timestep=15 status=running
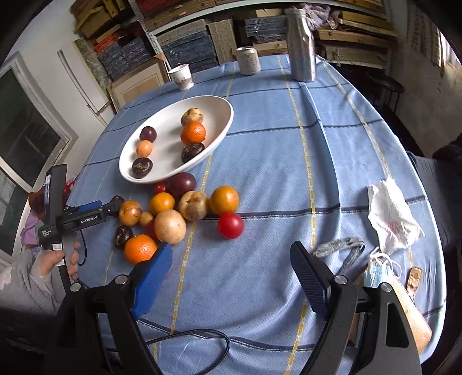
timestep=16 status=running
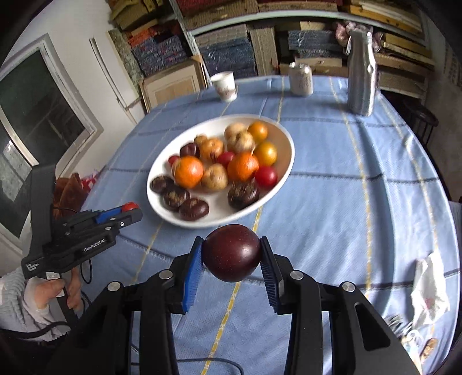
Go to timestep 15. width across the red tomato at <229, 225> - 1.2 inches.
